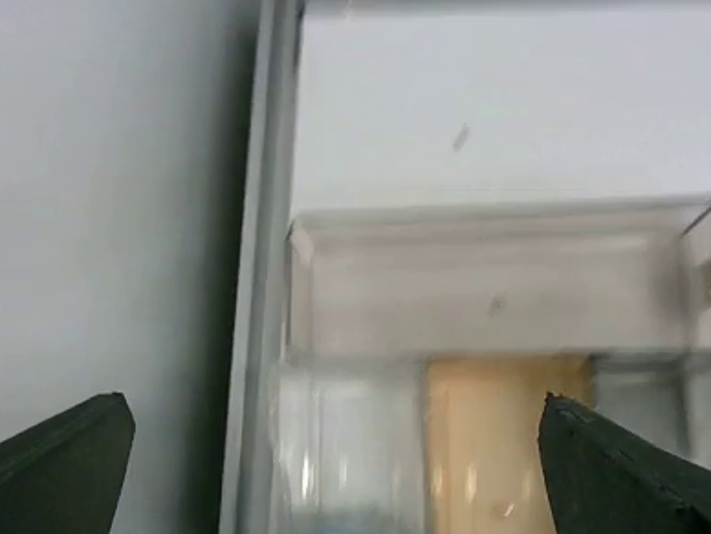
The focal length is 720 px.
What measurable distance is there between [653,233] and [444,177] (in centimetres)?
12.8

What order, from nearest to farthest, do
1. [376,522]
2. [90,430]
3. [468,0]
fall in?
[90,430], [376,522], [468,0]

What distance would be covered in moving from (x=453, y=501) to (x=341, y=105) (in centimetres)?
25.4

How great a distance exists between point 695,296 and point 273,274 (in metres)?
0.25

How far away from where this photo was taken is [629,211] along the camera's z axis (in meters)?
0.43

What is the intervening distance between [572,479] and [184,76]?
455mm

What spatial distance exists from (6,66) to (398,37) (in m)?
0.24

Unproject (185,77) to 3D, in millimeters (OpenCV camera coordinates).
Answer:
(-120, -132, 518)

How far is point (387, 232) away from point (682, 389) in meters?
0.19

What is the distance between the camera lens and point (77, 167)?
15.06 inches

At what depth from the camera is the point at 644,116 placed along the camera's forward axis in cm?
44.1

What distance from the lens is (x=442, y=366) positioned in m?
0.37

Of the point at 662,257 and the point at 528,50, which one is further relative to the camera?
the point at 528,50

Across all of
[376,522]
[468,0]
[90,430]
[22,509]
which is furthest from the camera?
[468,0]

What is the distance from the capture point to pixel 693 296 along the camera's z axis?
408 mm

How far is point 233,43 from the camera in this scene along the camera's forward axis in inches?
23.84

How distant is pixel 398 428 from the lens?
16.21 inches

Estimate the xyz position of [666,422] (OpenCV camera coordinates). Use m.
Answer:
(0.174, 0.087, 0.394)

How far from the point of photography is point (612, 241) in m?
0.42

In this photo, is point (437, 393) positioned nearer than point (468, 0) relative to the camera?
Yes

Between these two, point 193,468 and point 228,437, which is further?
point 193,468

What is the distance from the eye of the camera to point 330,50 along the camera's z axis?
18.88 inches

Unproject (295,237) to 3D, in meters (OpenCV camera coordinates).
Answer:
(-0.036, -0.017, 0.434)
